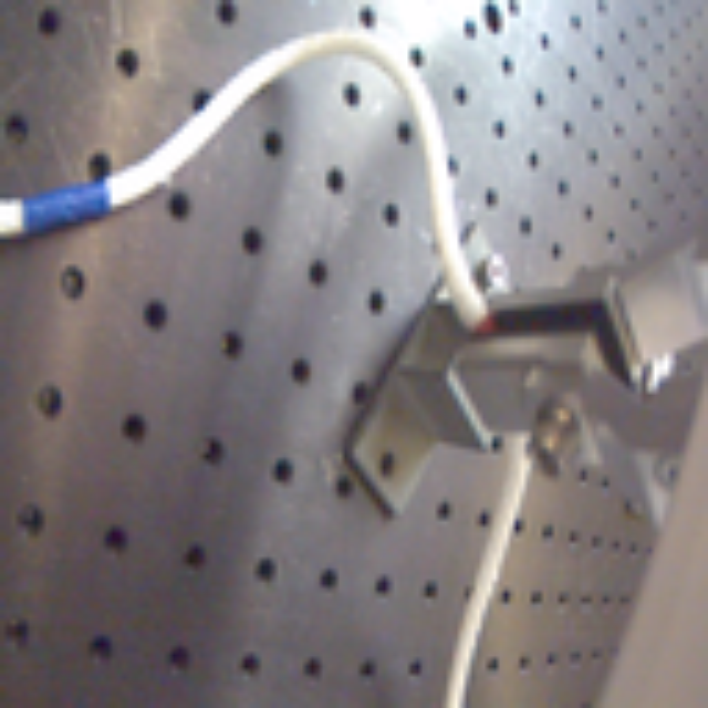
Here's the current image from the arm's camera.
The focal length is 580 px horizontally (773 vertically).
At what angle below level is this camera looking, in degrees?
54
